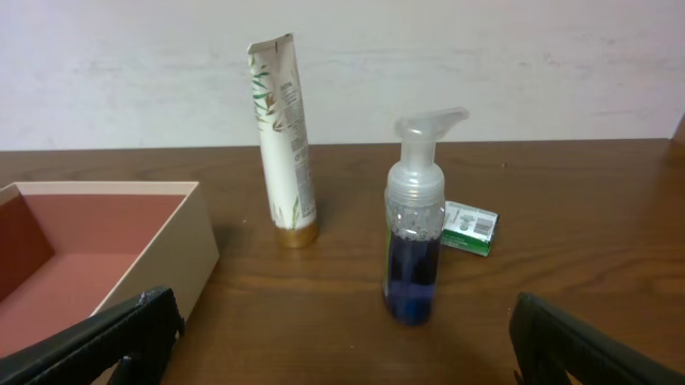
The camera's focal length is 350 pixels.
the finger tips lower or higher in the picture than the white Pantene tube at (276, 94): Lower.
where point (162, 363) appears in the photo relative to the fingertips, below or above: Below.
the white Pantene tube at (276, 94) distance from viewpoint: 30 cm.
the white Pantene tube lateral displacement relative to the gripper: Left: 5 cm.
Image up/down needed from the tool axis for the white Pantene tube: Up.
